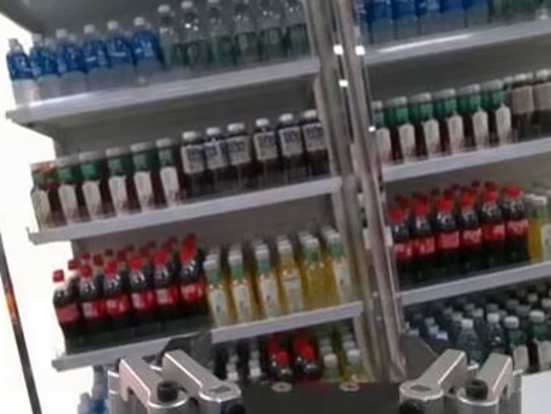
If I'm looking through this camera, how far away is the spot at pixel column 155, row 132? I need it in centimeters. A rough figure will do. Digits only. 162
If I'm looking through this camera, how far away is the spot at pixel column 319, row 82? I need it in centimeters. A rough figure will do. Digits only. 137
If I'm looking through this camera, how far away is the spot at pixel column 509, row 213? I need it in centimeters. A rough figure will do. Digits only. 137
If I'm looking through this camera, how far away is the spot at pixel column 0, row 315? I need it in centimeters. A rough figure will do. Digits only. 190
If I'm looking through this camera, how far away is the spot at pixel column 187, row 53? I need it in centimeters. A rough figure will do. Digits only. 135
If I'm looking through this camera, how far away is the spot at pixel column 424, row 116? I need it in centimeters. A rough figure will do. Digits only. 137
